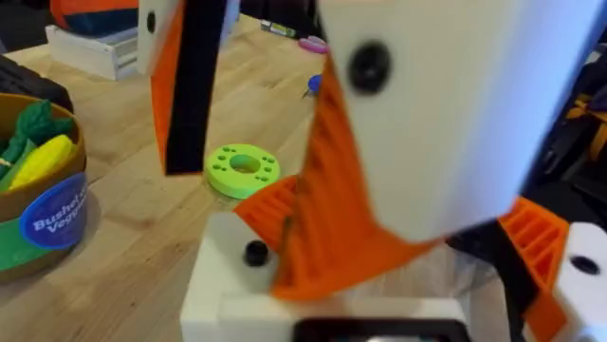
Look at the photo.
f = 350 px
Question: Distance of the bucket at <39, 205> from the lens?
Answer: 9.3 in.

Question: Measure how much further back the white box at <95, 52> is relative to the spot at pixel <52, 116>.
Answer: 9.1 in.

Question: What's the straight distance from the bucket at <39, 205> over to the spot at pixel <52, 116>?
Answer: 3.5 in.

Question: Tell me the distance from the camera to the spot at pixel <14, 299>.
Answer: 10.3 in.

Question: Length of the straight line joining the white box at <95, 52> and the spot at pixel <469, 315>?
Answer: 23.7 in.

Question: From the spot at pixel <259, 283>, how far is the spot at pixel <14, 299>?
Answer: 10.3 in.

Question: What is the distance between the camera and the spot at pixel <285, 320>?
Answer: 3.4 in.

